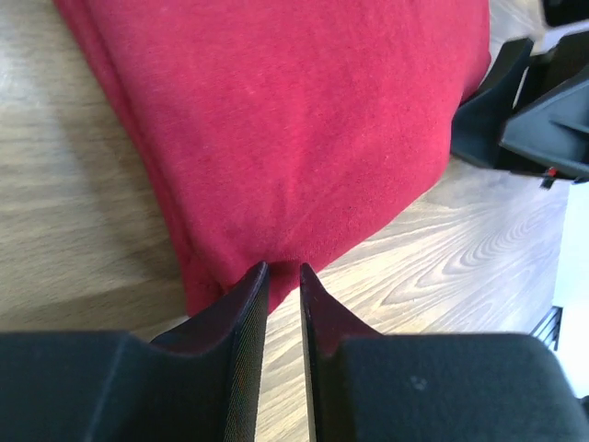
[INFO] camera range to the spot at [98, 16]: 9.5 cm
[INFO] camera range to the spot at [418, 311]: 28.3 cm
[INFO] camera range to the spot at [157, 61]: 10.2 cm
[INFO] camera range to the spot at [306, 417]: 20.5 cm
[INFO] camera range to the spot at [141, 284]: 12.8 cm
[INFO] camera range to the spot at [2, 178]: 9.7 cm
[INFO] depth reading for the spot at [372, 115]: 16.8 cm
[INFO] 3D distance between the spot at [418, 311] and the spot at [98, 16]: 27.0 cm
